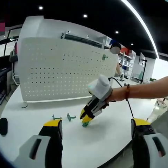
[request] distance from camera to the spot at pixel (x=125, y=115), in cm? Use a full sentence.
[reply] The spot at pixel (x=125, y=115) is at a depth of 38.2 cm.
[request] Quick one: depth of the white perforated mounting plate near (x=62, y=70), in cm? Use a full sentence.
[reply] The depth of the white perforated mounting plate near (x=62, y=70) is 41.4 cm.
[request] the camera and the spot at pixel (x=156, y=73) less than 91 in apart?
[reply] No.
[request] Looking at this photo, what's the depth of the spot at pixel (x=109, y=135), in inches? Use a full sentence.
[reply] The spot at pixel (x=109, y=135) is at a depth of 9.5 in.
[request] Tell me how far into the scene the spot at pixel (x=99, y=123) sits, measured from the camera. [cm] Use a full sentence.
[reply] The z-distance from the camera to the spot at pixel (x=99, y=123) is 31.2 cm.
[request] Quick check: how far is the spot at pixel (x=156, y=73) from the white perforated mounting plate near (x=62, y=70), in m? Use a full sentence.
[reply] Measured point to point, the spot at pixel (x=156, y=73) and the white perforated mounting plate near (x=62, y=70) are 6.022 m apart.
